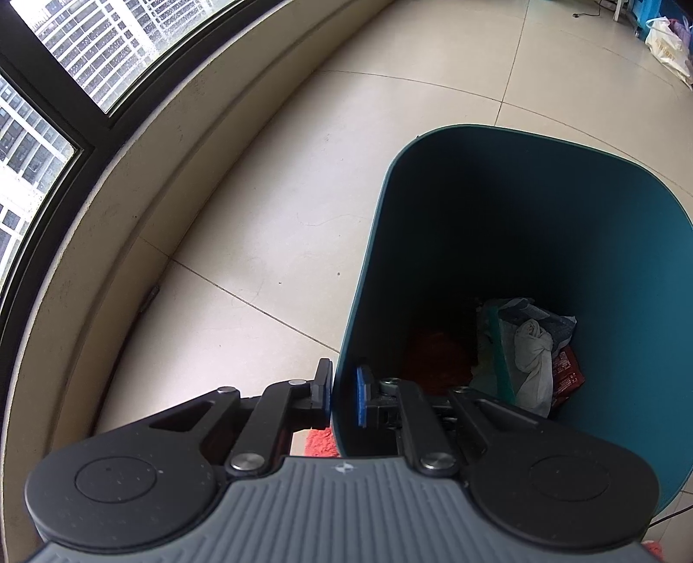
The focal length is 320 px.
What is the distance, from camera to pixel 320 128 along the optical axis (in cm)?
56.5

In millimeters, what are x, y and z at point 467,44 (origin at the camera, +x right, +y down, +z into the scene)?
(316, -621, 606)

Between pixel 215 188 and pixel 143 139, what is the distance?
189mm

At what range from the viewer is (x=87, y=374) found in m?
0.421

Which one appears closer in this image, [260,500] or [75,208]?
[260,500]

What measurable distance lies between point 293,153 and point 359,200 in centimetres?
17.8

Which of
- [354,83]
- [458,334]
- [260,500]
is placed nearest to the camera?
[260,500]

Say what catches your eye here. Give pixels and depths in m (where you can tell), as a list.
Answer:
- white bag (667, 44)
- white wad (530, 350): 0.299 m
- curved window ledge (131, 182)
- red fuzzy slipper (319, 441)
- teal trash bin (628, 267)

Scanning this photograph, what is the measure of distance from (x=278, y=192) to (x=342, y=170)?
0.115 meters

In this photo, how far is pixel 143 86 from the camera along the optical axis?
1.220ft

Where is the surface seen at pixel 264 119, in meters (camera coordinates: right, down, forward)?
(-0.168, -0.350, 0.596)

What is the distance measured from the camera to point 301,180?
20.65 inches

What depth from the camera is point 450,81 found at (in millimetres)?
555

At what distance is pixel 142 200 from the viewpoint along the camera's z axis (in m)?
0.438

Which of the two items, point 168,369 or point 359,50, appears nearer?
point 168,369

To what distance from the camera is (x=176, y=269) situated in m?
0.517

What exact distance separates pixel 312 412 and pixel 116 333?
1.772 ft

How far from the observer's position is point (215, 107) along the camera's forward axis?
1.587ft
